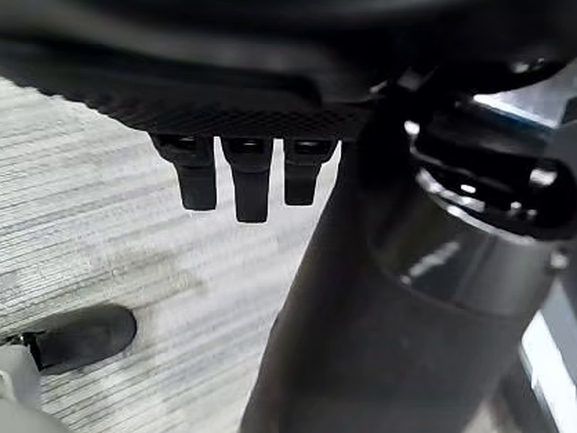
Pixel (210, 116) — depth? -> 7.7 cm
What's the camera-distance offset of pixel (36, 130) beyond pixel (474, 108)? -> 48.5 cm
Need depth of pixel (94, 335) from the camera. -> 50.6 cm
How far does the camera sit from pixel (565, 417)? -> 54.2 cm
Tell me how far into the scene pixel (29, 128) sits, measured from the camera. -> 54.2 cm
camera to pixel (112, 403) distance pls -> 52.3 cm
